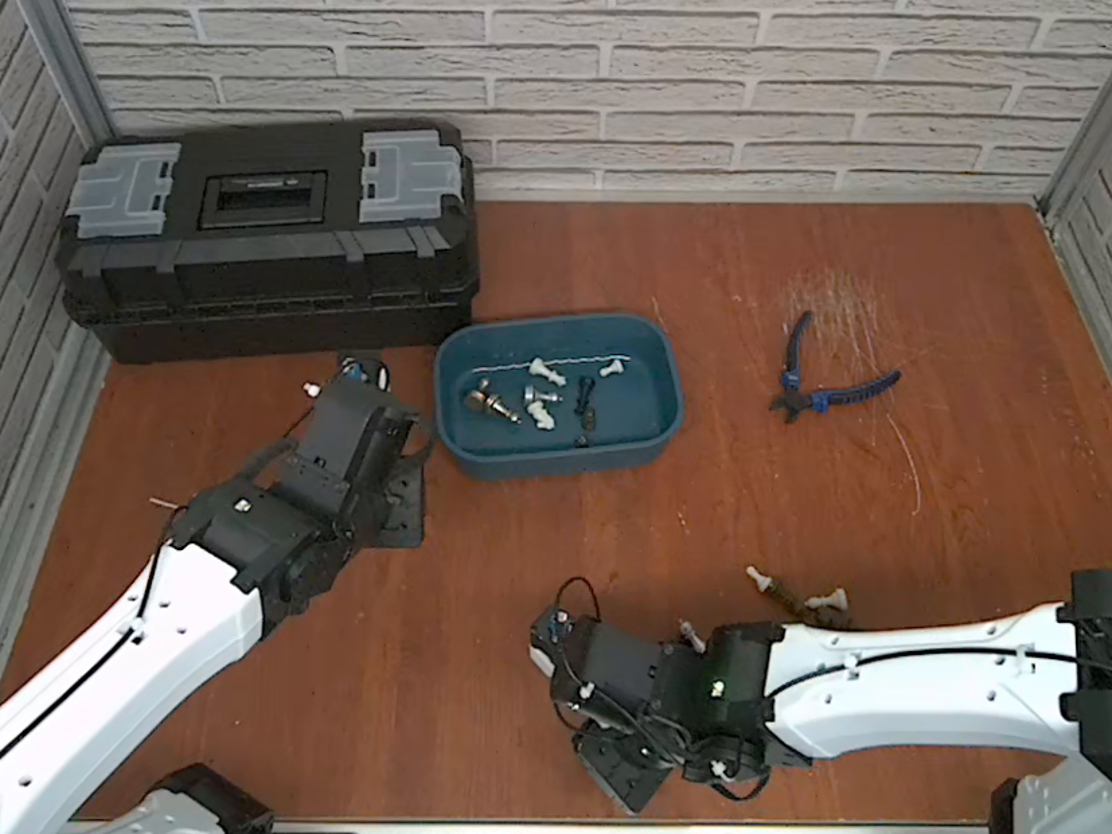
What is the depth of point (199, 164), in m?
1.010
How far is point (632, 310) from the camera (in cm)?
112.5
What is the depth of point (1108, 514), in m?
0.966
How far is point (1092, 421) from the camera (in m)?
1.029
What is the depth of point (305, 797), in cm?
80.3
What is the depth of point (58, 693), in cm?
46.4
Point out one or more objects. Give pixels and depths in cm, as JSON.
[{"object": "black plastic toolbox", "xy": [235, 242], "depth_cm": 94.1}, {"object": "teal plastic storage tray", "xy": [522, 398], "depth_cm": 102.4}, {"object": "blue handled pliers", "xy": [792, 400], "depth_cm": 103.2}]
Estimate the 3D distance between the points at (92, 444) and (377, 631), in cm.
37.8
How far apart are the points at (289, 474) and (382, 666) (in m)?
0.329
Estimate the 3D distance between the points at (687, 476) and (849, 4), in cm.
53.9
